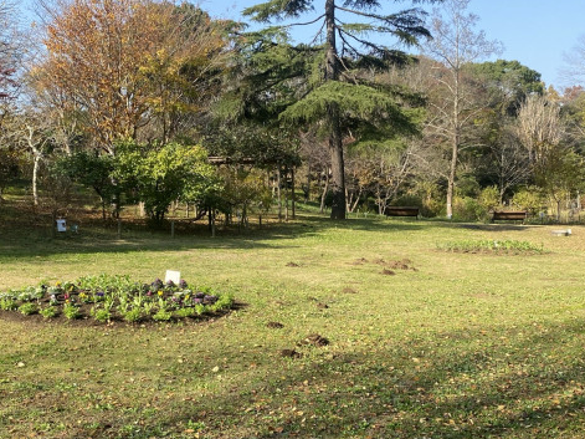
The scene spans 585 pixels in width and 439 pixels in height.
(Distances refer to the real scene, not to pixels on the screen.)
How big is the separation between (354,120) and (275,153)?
3636 mm

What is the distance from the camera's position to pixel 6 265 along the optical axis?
1086cm

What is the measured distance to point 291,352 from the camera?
5.54m

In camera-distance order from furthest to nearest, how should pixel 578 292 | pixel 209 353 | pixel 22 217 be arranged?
pixel 22 217
pixel 578 292
pixel 209 353

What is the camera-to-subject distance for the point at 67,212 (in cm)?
2022

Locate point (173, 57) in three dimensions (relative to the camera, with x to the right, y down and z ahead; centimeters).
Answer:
(-436, -584, 2139)

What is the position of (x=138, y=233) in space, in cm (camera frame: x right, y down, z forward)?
(-494, 45, 1837)

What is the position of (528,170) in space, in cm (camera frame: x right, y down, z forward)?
(1410, -284, 3546)

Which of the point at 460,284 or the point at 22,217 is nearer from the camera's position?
the point at 460,284

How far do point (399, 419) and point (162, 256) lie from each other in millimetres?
9378

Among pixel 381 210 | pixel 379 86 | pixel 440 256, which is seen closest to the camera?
pixel 440 256

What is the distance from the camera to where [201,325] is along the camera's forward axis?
6.63 meters

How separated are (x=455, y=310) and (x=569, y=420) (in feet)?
12.2

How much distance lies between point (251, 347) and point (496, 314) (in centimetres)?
361

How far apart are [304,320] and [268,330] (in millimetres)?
680

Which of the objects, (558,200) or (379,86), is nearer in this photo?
(379,86)

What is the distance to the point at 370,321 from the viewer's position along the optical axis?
7.02 m

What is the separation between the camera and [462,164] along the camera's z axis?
119 ft

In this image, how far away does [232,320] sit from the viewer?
22.6ft

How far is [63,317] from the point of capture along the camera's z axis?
656 cm

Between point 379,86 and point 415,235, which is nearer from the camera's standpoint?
point 415,235

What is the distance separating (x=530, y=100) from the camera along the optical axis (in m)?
40.5

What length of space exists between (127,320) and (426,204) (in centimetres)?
2760
